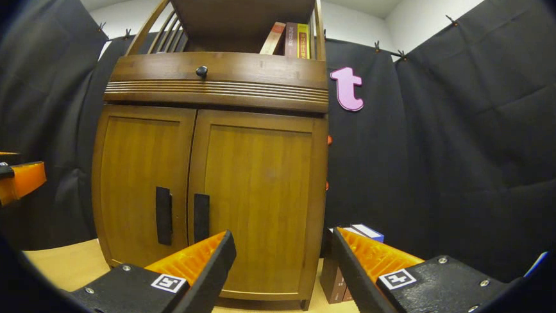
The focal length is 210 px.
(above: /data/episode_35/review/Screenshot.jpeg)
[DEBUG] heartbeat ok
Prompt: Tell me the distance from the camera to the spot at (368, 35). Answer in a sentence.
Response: It's roughly 159.0 cm from the lens.

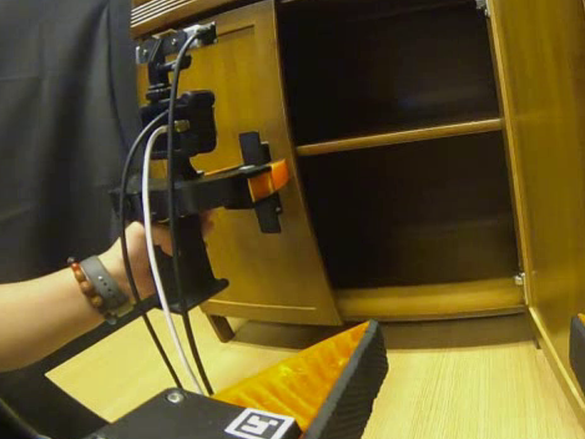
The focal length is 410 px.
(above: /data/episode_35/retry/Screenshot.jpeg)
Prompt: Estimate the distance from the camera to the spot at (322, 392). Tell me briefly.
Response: About 11.7 cm.

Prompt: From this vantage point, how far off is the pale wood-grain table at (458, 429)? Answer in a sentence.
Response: It's roughly 41.1 cm from the lens.

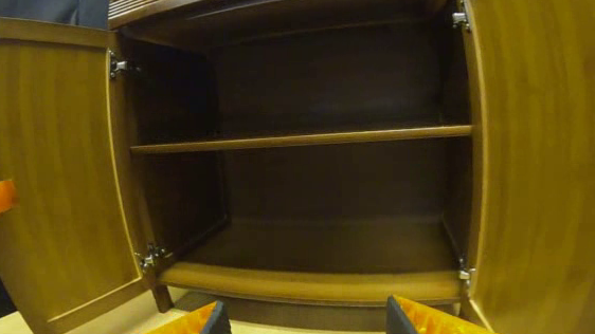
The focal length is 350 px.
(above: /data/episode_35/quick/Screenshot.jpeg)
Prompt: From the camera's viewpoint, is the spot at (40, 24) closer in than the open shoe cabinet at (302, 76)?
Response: Yes

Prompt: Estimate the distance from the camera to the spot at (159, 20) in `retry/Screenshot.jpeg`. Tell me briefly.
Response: Maybe 55.3 cm.

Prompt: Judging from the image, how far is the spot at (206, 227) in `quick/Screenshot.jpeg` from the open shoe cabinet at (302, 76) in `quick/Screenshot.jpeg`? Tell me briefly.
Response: Somewhere around 50.6 cm.

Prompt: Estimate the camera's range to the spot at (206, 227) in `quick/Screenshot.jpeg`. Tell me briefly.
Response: About 84.8 cm from the camera.

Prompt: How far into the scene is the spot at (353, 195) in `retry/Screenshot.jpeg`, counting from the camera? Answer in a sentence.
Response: The depth is 96.1 cm.

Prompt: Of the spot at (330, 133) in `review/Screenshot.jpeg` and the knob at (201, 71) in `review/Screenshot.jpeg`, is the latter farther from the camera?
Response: No

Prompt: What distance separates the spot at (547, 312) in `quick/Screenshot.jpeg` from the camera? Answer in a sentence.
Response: The depth is 19.5 cm.

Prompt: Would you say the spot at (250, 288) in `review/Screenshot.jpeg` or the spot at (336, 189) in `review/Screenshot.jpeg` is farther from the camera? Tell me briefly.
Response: Looks like the spot at (336, 189) in `review/Screenshot.jpeg`.

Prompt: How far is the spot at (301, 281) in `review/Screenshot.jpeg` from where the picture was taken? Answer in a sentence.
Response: It's about 39.1 cm away.

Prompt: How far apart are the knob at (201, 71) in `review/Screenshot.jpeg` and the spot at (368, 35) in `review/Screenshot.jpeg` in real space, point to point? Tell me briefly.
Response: Somewhere around 200.0 cm.

